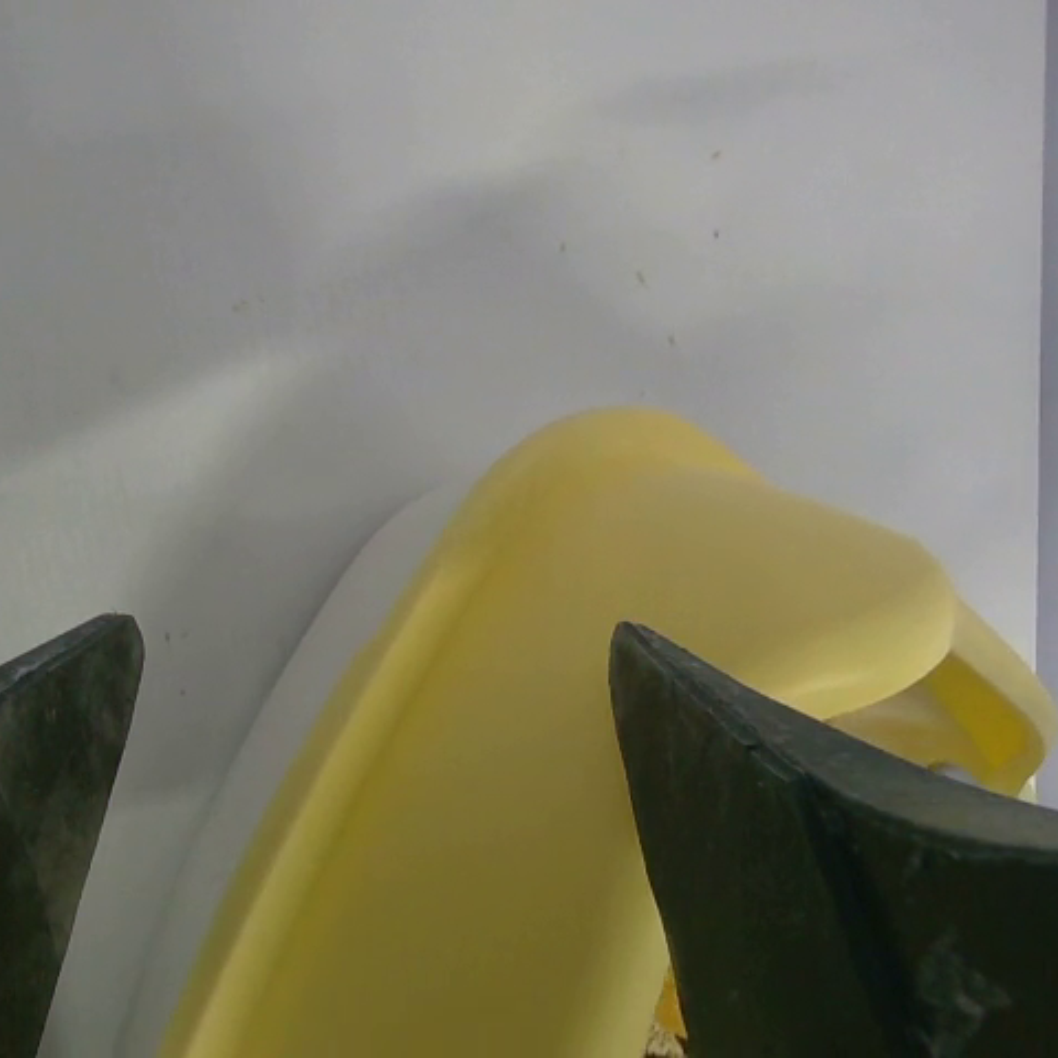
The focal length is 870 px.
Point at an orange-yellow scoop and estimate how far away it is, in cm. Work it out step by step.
Pixel: (439, 898)
Endpoints: (405, 589), (666, 963)
Span in the image = √((666 − 405)² + (963 − 589)²) = 456 px
Physical span ≈ 8.5 cm
Distance = focal length × physical span / span in the image = 870 × 8.5 / 456 = 16.2 cm
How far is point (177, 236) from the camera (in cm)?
22.3
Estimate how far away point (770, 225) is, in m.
0.365
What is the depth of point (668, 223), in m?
0.328
